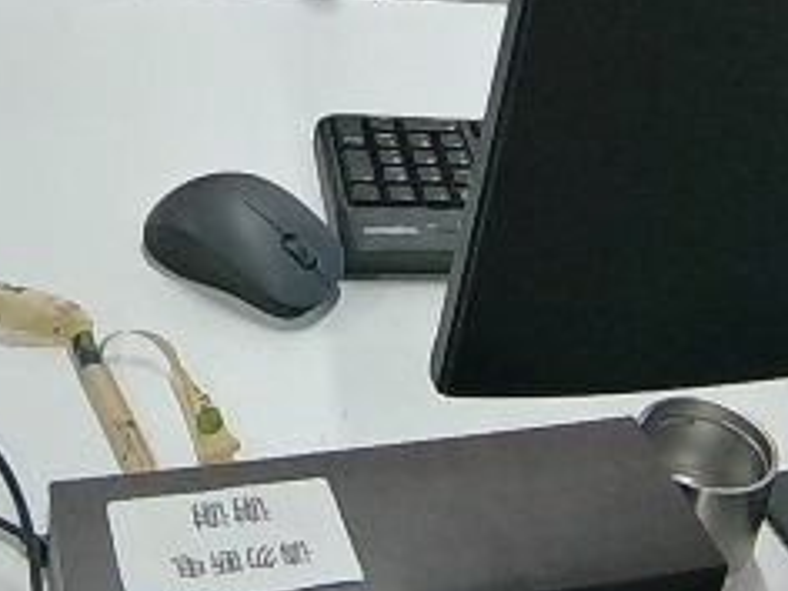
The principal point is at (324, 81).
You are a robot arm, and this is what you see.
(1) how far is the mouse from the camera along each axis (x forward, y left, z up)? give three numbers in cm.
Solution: (75.6, 4.4, -7.5)
